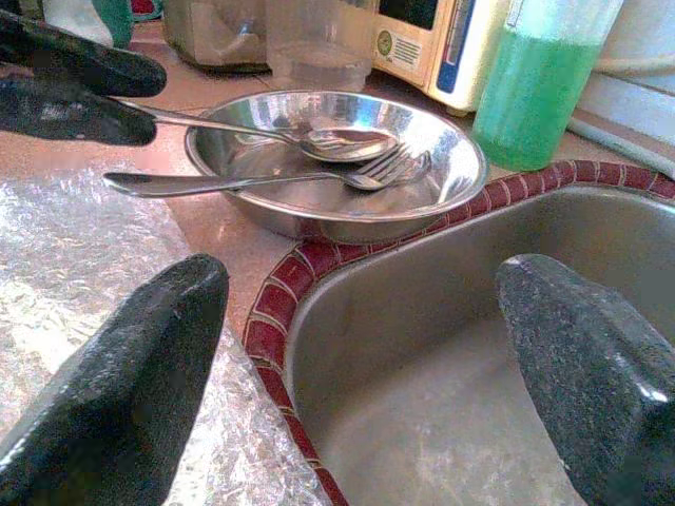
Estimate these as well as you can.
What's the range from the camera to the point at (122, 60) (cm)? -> Around 18.3cm.
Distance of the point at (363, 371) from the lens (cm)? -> Around 28.1cm.
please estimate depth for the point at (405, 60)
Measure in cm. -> Around 35.1cm.
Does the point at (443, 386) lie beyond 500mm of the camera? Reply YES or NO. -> NO.
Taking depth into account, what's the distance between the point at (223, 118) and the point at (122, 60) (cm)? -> Around 7.8cm.
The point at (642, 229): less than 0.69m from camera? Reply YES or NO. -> YES.
